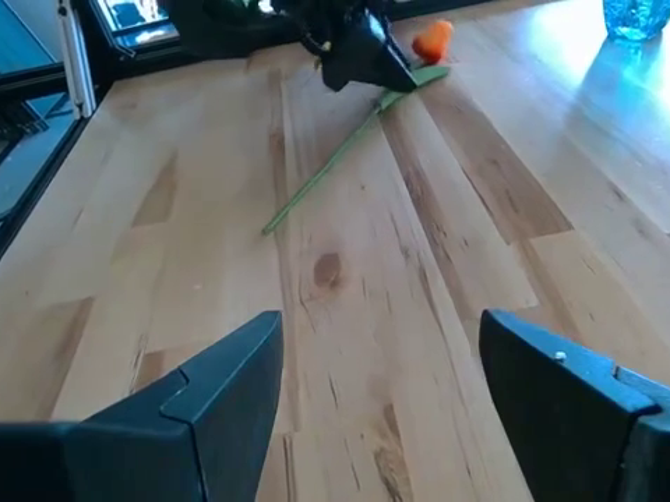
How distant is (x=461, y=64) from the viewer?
47.3cm

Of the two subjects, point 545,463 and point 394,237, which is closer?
point 545,463

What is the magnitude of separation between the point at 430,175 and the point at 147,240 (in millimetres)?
216

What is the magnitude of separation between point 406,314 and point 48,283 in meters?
0.252

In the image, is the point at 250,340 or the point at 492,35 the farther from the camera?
the point at 492,35

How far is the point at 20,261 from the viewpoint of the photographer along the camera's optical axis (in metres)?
0.346

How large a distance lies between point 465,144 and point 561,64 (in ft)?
0.555

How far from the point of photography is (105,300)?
0.977 ft

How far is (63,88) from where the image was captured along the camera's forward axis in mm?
623

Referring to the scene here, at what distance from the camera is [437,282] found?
10.22 inches

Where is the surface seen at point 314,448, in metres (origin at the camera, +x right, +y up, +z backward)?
(-0.009, -0.088, -0.202)

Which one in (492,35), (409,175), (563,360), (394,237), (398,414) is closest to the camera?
(563,360)

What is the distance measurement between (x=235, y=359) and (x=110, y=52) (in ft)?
2.138

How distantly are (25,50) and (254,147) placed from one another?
10.785ft

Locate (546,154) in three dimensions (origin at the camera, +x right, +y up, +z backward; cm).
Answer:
(15.8, 7.2, -33.2)

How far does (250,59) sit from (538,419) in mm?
601

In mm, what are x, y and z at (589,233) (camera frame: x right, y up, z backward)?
(153, 11, -267)

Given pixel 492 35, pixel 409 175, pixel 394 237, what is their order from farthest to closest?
1. pixel 492 35
2. pixel 409 175
3. pixel 394 237

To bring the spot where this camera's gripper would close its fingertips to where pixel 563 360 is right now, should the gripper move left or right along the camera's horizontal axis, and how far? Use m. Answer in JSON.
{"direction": "right", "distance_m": 0.026}

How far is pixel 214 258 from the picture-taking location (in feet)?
1.017

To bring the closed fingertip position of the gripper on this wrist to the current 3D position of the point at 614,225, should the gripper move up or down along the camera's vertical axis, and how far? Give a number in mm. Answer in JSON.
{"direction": "up", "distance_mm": 35}

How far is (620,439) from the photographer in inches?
2.33

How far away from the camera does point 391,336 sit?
238 millimetres

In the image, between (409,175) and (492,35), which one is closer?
(409,175)

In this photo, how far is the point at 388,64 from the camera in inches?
15.75

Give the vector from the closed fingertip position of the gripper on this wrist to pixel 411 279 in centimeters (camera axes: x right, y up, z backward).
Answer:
(3.1, 0.2, -15.6)

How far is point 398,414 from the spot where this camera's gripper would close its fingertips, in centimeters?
11.4
